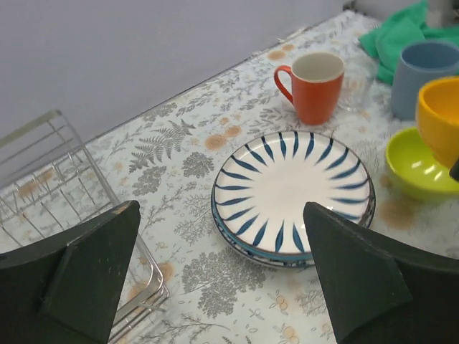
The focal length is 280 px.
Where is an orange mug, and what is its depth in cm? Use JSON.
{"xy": [316, 73], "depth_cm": 48.3}
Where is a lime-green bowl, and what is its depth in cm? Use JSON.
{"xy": [417, 173], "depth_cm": 38.7}
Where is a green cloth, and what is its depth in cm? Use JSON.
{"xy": [405, 28], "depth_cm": 49.4}
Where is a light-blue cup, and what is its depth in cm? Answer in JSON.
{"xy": [426, 61], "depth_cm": 43.9}
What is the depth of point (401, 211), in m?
0.38
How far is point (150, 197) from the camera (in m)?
0.49
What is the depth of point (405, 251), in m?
0.08
